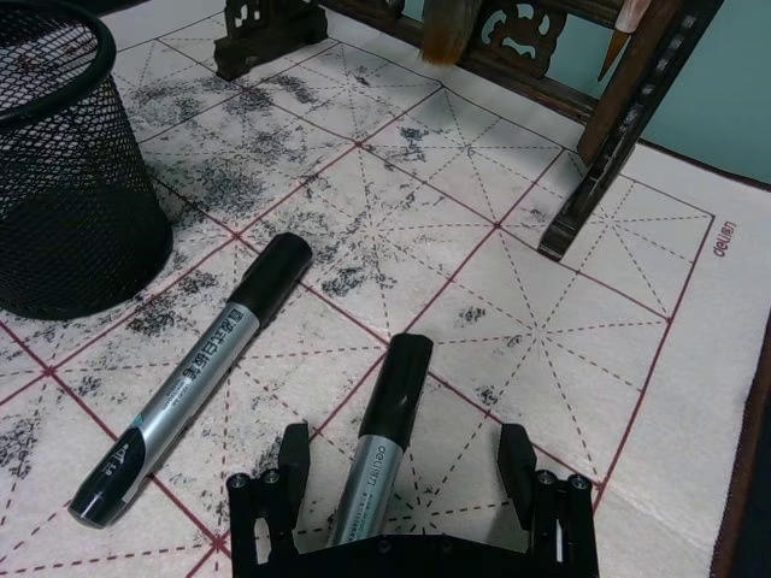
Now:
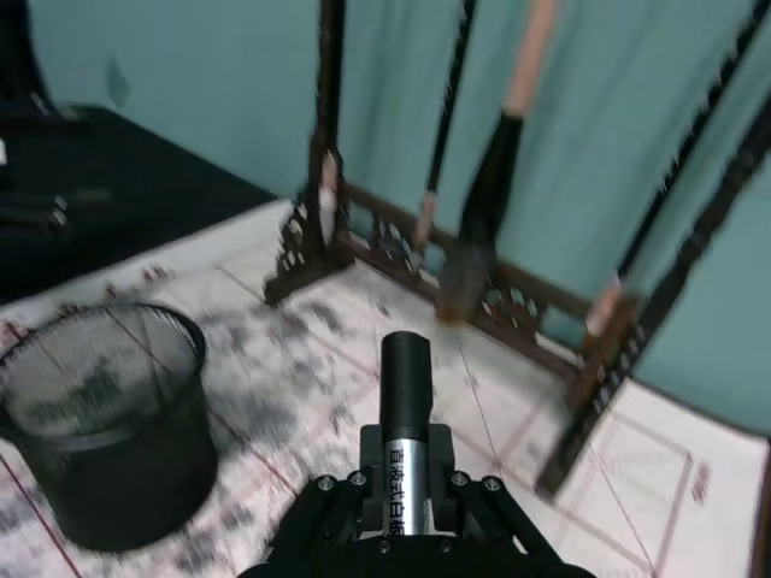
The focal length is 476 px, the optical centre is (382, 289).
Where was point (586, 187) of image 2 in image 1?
out of view
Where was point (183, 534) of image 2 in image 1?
[137, 300]
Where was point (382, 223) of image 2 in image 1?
out of view
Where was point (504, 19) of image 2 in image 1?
out of view
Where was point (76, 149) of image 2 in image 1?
out of view
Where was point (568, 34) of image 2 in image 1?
out of view
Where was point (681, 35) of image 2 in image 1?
out of view
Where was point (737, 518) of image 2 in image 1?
[761, 268]
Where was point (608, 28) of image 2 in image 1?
out of view
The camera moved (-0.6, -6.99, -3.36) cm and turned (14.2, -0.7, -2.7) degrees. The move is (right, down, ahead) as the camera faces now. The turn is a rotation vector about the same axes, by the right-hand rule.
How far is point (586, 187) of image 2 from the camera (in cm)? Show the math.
Match in image 1: out of view, so can't triangulate
Estimated depth ≈ 35.0 cm
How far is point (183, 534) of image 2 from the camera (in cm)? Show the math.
Match in image 1: (137, 300)
Lens distortion: small
Corrected for the turn = (137, 300) rotated by (-14.2, 0.7, 2.7) degrees = (133, 409)
Disparity in y = 409 − 534 = -125 px
Pixels from centre = 409 − 289 = 120 px
Depth = (focal length × move down − pixels from centre × move ahead) ÷ disparity = (476 × (-6.99) − 120 × (-3.36)) ÷ (-125) = (-3327.24 − (-403.2)) ÷ (-125) = -2924.04 ÷ (-125) = 23.4 cm
